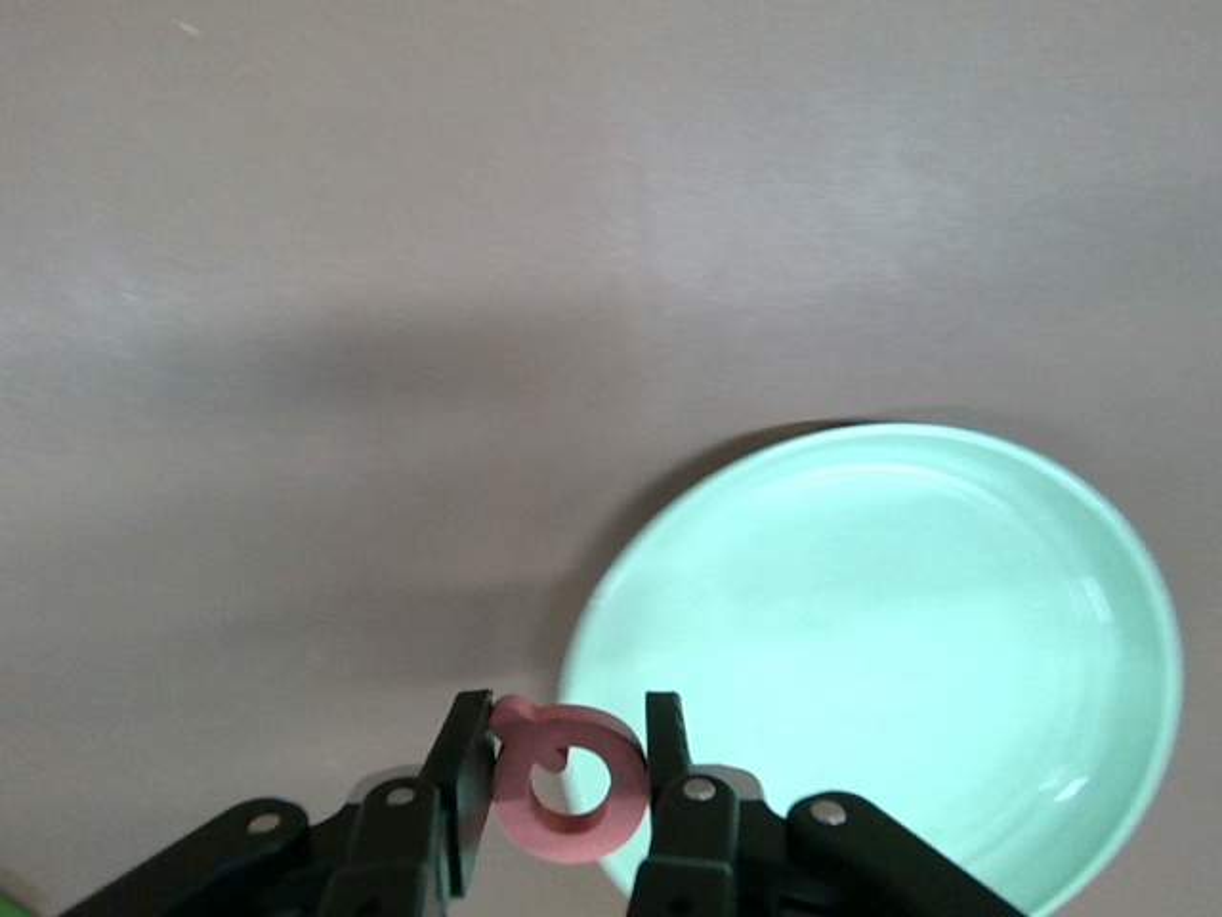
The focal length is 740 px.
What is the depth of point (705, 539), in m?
0.241
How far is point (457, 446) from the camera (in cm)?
24.0
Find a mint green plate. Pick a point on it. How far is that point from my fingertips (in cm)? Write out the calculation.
Where the fingertips would meet: pixel (566, 730), depth ≈ 16.4 cm
Mint green plate: pixel (902, 616), depth ≈ 25.0 cm
Forward = object depth - fingertip depth = 25.0 - 16.4 = 8.6 cm
Right of the fingertips ≈ 10.8 cm
Down from the fingertips ≈ -0.7 cm
Total distance = sqrt(forward^2 + right^2 + down^2) = sqrt(8.6^2 + 10.8^2 + (-0.7)^2) = 13.8 cm
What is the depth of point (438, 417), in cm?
23.8
